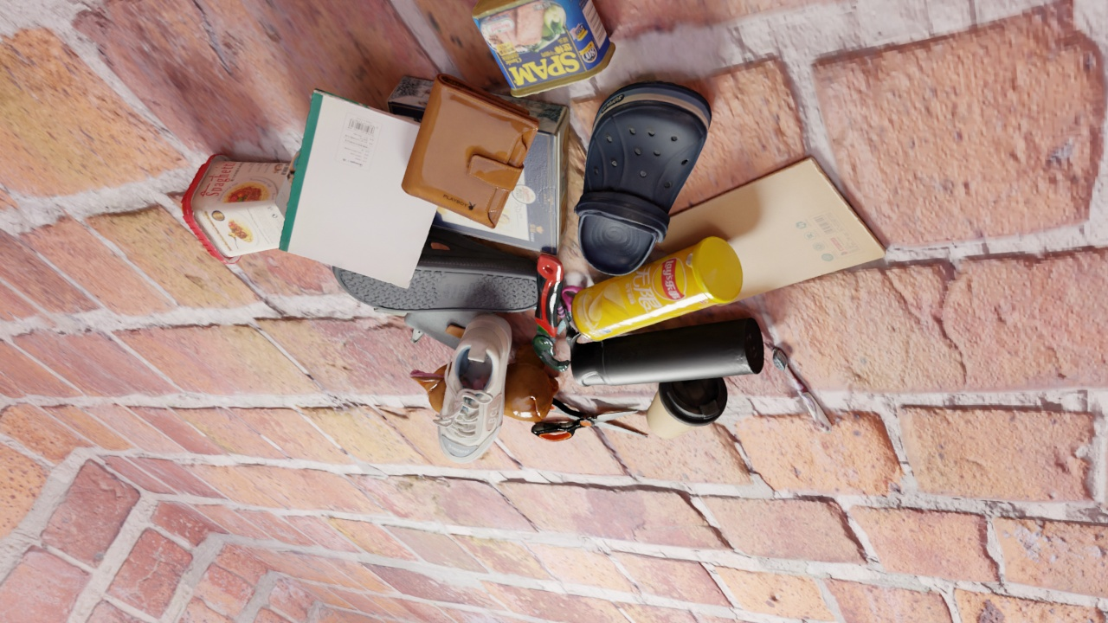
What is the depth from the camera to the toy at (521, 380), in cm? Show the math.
Edges: (431, 407), (553, 377)
Real size parallel to the image plane ≈ 18.5 cm
Size in pixels = √((553 − 431)² + (407 − 377)²) = 126 px
Focal length ≈ 790 px
Depth = focal length × real size ÷ size in pixels = 790 × 18.5 ÷ 126 = 116.0 cm
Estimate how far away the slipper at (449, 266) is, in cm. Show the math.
Edges: (332, 271), (537, 269)
Real size parallel to the image plane ≈ 25.5 cm
Size in pixels = √((537 − 332)² + (271 − 269)²) = 205 px
Depth = focal length × real size ÷ size in pixels = 790 × 25.5 ÷ 205 = 98.3 cm
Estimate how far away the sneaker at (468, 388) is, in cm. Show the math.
Edges: (492, 314), (459, 462)
Real size parallel to the image plane ≈ 20.3 cm
Size in pixels = √((492 − 459)² + (462 − 314)²) = 152 px
Depth = focal length × real size ÷ size in pixels = 790 × 20.3 ÷ 152 = 105.5 cm
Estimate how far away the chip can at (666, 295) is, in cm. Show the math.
Edges: (570, 315), (741, 264)
Real size parallel to the image plane ≈ 20.4 cm
Size in pixels = √((741 − 570)² + (315 − 264)²) = 178 px
Depth = focal length × real size ÷ size in pixels = 790 × 20.4 ÷ 178 = 90.5 cm
